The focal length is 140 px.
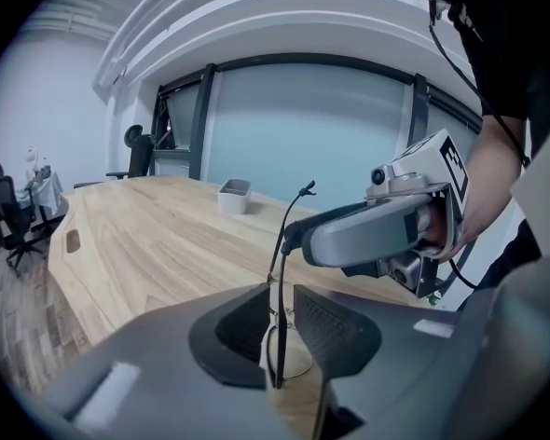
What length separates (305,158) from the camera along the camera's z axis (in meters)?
0.970

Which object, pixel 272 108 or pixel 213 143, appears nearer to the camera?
pixel 272 108

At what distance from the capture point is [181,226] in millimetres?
302

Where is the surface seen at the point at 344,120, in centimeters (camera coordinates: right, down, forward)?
(48.1, -69.5, 79.0)

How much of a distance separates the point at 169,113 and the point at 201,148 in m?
1.067

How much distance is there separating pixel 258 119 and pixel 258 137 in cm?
15.0

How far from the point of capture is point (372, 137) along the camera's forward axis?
76.0 centimetres

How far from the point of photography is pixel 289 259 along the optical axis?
0.894 ft

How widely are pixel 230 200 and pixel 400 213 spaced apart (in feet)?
1.350

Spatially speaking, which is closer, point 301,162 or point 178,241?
point 178,241

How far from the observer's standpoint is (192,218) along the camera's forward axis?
0.352 meters

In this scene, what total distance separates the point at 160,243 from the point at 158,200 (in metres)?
0.291

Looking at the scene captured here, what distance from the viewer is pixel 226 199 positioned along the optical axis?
0.416 m

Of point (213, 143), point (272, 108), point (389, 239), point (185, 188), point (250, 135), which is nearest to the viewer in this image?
point (389, 239)

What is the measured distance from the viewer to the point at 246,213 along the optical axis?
17.96 inches

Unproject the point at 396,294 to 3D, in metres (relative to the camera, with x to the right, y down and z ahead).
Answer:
(0.235, 0.147, 0.202)

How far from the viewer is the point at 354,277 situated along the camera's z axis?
24.3 cm
